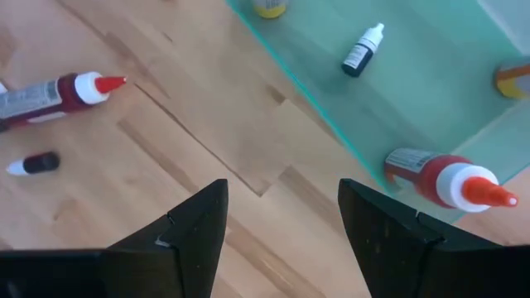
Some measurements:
Of the two ends of the x-interval covering the small dark bottle at column 359, row 56 and the larger red bottle at column 39, row 103, which, right or left, is set by the small dark bottle at column 359, row 56?
right
If someone pokes the left side of the small dark bottle at column 359, row 56 from the camera's perspective, does it slide farther or closer with respect to the larger red bottle at column 39, row 103?
farther
